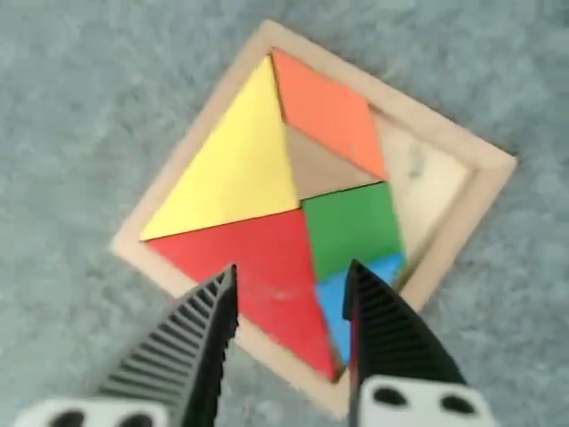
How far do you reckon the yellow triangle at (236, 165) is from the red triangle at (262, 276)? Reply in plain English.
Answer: Straight-line distance, the yellow triangle at (236, 165) to the red triangle at (262, 276): 4.5 cm.
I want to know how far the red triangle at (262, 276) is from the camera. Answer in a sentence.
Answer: The red triangle at (262, 276) has a depth from the camera of 15.8 cm.
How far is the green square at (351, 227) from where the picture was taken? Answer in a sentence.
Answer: The distance between the lens and the green square at (351, 227) is 15.7 cm.
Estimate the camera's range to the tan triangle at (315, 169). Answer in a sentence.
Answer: Along the camera's viewing axis, the tan triangle at (315, 169) is 15.9 cm out.
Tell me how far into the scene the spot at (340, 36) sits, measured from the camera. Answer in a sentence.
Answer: The spot at (340, 36) has a depth from the camera of 17.3 cm.
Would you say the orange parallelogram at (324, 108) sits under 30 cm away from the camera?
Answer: Yes.
